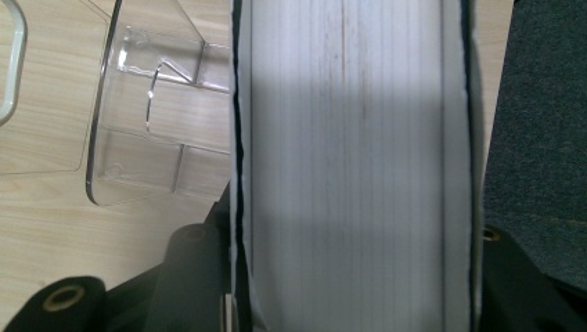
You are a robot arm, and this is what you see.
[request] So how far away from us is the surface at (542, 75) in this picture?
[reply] Maybe 0.913 m.
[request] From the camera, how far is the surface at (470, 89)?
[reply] It's 0.061 m away.
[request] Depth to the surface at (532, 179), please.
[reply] Roughly 0.922 m from the viewpoint.
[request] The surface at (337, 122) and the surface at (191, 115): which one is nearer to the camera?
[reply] The surface at (337, 122) is closer to the camera.
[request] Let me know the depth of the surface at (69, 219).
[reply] Looks like 0.282 m.
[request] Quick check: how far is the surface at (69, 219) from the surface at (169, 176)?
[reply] That's roughly 0.104 m.
